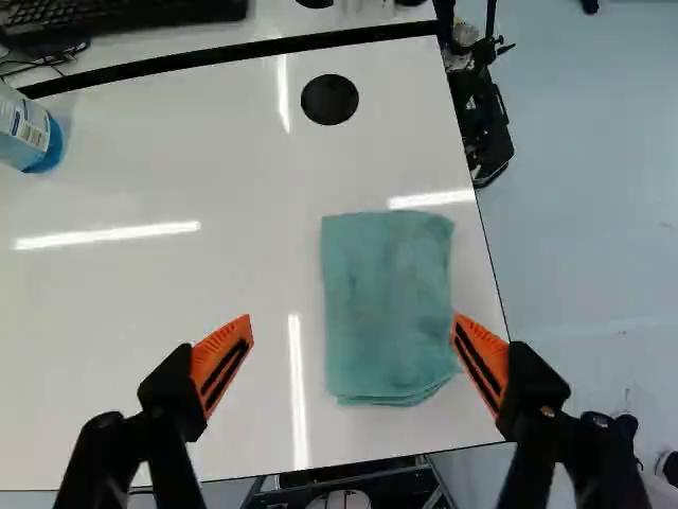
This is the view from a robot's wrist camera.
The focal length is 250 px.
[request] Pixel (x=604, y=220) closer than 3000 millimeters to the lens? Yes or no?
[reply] Yes.
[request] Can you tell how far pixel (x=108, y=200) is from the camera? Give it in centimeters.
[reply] 36.6 centimeters.
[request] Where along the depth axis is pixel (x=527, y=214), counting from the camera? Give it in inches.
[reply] 45.3 inches.
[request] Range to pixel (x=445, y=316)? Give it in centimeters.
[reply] 28.7 centimeters.
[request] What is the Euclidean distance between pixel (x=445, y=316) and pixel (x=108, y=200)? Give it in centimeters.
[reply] 49.5 centimeters.
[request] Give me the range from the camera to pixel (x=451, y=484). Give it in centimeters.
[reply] 96.9 centimeters.
